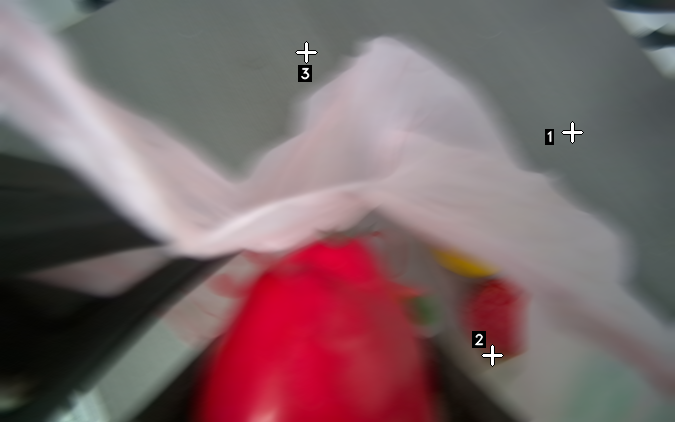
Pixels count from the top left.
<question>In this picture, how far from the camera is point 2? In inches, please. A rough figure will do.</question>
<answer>Estimated at 9 in.</answer>
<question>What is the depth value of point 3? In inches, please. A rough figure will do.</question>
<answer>I'd estimate 11 in.</answer>
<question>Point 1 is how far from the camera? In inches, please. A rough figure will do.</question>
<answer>10 in or so.</answer>
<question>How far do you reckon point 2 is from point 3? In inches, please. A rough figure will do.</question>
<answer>roughly 14 in</answer>
